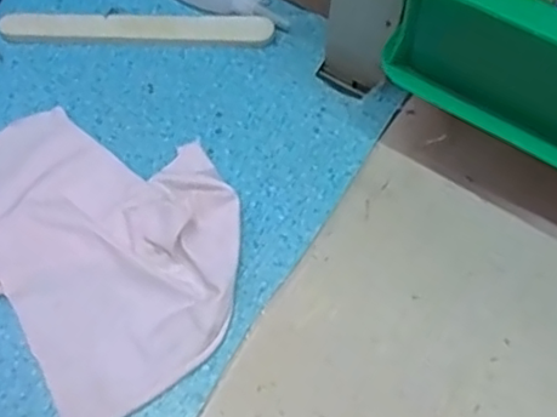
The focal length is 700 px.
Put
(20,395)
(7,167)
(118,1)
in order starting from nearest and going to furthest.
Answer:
(20,395), (7,167), (118,1)

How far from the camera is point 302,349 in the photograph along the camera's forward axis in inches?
13.80

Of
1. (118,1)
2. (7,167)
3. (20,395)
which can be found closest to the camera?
(20,395)

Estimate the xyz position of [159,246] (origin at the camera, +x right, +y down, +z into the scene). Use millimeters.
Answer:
(-63, 20, 362)

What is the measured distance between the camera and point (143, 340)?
1.142 ft

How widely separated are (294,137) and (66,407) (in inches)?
7.39

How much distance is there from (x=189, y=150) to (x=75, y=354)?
0.13 metres

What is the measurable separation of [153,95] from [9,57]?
10.0 centimetres

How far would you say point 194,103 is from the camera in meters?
0.41

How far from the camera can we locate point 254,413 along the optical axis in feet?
1.11

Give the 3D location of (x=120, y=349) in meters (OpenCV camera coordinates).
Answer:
(-0.079, 0.070, 0.346)

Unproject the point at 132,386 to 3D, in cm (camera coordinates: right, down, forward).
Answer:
(-7.1, 8.5, 33.8)

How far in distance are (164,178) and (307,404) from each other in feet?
0.45

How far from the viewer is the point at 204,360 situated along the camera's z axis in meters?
0.34

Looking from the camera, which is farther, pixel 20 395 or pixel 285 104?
pixel 285 104

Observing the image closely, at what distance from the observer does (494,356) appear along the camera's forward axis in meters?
0.35

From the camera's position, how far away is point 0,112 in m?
0.41

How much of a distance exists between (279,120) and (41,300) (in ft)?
0.54

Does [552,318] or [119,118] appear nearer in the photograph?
[552,318]

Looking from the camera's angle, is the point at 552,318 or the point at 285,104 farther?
the point at 285,104

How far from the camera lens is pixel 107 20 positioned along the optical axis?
431 mm

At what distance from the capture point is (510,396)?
0.34m

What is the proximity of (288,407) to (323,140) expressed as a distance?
0.15 metres
